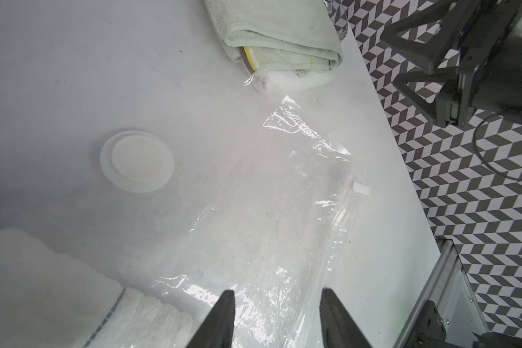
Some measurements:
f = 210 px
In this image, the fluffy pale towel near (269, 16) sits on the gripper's right.
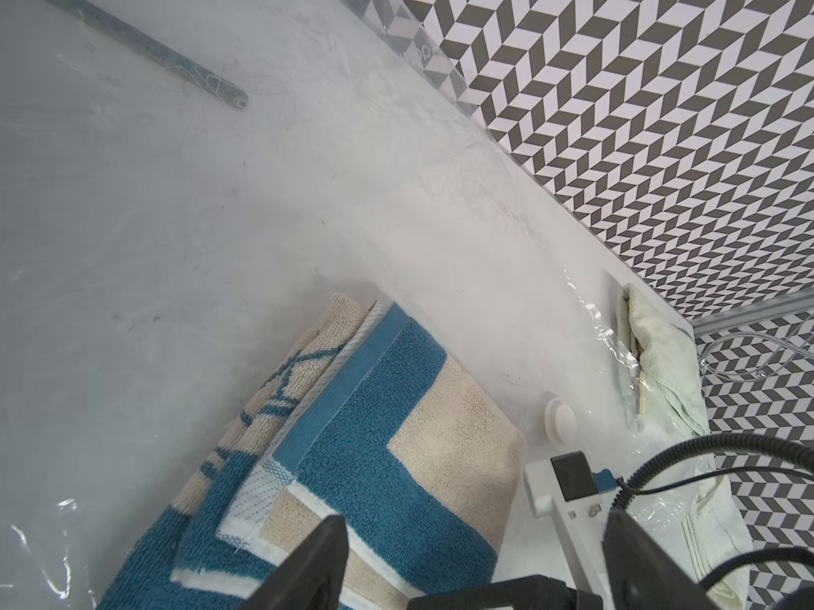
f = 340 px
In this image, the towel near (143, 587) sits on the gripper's left.
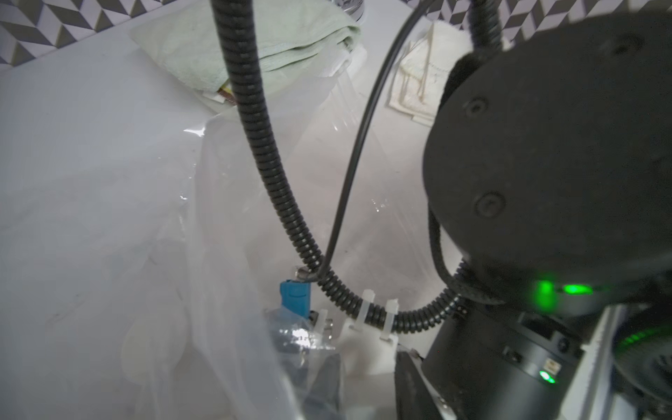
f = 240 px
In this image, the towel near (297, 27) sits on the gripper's left.
